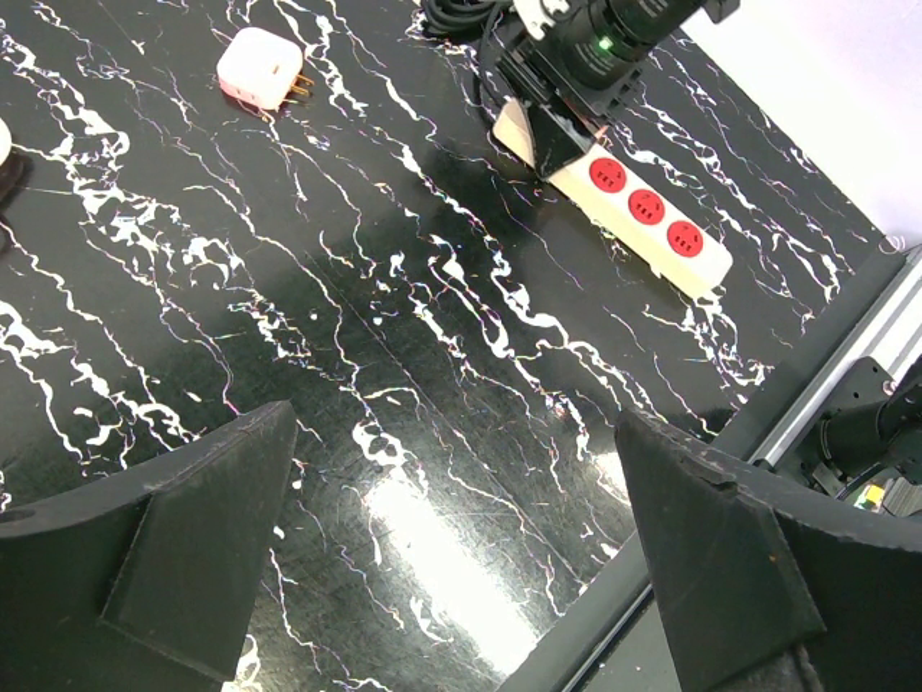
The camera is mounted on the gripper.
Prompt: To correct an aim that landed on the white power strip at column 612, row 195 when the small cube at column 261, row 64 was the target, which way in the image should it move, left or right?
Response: Left.

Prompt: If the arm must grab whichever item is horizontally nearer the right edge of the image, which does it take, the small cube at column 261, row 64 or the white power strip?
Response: The white power strip.

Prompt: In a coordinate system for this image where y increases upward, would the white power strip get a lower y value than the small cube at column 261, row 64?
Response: Yes.

